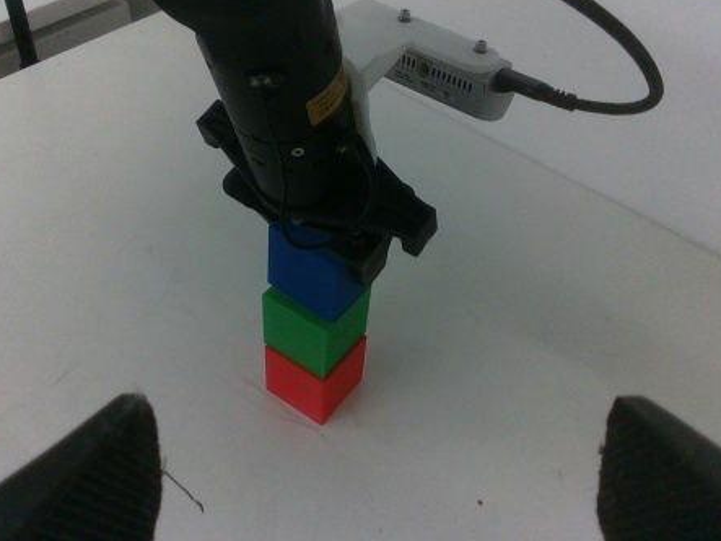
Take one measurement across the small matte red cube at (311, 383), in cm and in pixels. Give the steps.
Real span ≈ 6.6 cm
Endpoints: (267, 388), (361, 378)
Span in pixels = √((361 − 267)² + (388 − 378)²) = 95 px
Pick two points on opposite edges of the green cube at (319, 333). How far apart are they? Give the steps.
Real span ≈ 6.5 cm
Endpoints: (264, 333), (363, 333)
Span in pixels = 363 − 264 = 99 px
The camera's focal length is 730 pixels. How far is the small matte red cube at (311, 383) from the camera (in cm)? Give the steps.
Distance = focal length × real span ÷ span in pixels = 730 × 6.6 ÷ 95 = 50.7 cm
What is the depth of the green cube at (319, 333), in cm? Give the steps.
Distance = focal length × real span ÷ span in pixels = 730 × 6.5 ÷ 99 = 47.9 cm
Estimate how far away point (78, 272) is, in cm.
58.9
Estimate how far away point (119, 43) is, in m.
0.834
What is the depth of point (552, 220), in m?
0.676
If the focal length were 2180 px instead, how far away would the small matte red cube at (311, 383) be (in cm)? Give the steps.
Distance = focal length × real span ÷ span in pixels = 2180 × 6.6 ÷ 95 = 151.5 cm
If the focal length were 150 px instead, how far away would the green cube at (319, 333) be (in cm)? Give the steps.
Distance = focal length × real span ÷ span in pixels = 150 × 6.5 ÷ 99 = 9.8 cm
